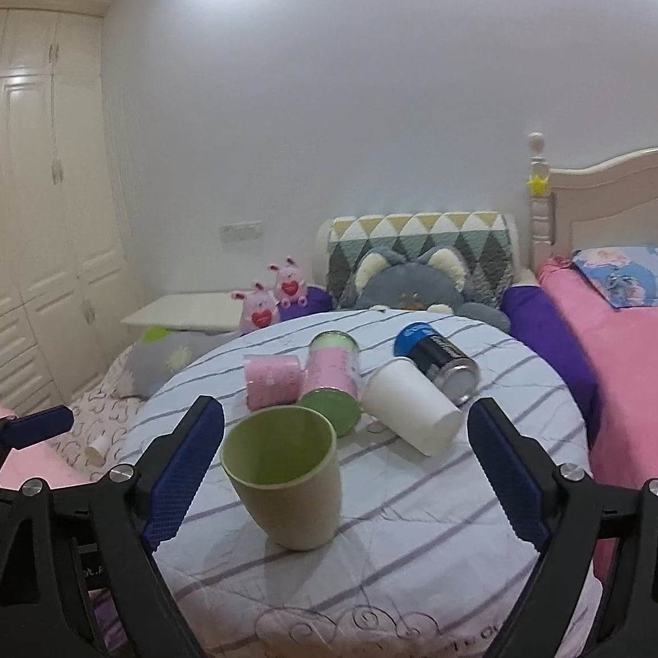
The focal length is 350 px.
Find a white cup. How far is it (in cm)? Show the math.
Pixel: (399, 395)
Edge pixels: (394, 431), (431, 382)
Span in the image = √((431 - 394)² + (431 - 382)²) = 61 px
Actual span ≈ 5.8 cm
Depth = focal length × actual span / span in the image = 350 × 5.8 / 61 = 33.3 cm
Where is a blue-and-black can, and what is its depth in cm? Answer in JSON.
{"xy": [436, 356], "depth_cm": 36.7}
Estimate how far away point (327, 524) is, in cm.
21.4
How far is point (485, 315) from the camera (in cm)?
94.2
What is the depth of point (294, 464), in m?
0.253
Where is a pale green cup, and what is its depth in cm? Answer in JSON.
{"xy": [279, 456], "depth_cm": 25.0}
